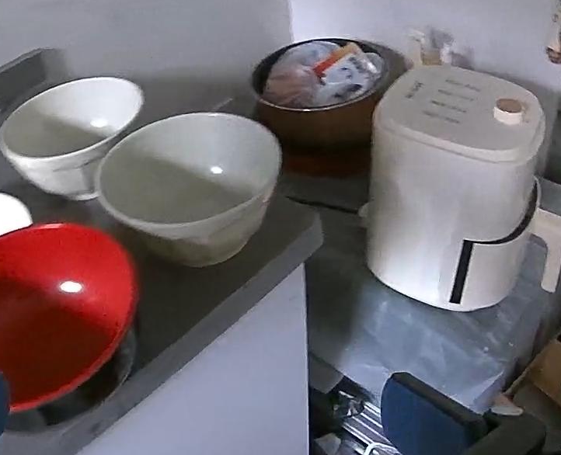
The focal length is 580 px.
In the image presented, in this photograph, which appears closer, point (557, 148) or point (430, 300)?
point (430, 300)

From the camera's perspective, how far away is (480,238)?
2.047ft

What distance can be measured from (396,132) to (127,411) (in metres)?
0.395

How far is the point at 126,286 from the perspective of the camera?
0.355 m

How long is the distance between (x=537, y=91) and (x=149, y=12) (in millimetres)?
646

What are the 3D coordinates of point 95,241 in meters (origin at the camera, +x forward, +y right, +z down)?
(0.385, -0.129, 0.010)

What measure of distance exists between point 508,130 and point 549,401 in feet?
1.261

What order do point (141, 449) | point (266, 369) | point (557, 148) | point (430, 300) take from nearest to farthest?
point (141, 449) → point (266, 369) → point (430, 300) → point (557, 148)

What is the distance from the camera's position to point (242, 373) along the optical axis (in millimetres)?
521

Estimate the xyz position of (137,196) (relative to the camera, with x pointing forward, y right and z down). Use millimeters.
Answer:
(477, -122, -27)

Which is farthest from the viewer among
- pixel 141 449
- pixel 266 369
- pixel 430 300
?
pixel 430 300

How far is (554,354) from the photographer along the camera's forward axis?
74.9 centimetres

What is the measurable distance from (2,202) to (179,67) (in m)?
0.539

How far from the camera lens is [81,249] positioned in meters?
0.395

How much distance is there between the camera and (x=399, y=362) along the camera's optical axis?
0.731 metres

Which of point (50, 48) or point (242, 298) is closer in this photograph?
point (242, 298)

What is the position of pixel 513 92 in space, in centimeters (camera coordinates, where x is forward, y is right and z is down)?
(65.1, 29.0, -16.3)

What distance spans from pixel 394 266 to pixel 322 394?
252mm

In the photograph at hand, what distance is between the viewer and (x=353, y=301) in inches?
30.03

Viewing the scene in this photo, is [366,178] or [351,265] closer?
[351,265]

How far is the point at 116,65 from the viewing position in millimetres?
855

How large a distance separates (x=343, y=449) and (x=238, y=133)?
62.7 centimetres

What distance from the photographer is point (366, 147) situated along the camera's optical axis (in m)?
0.914
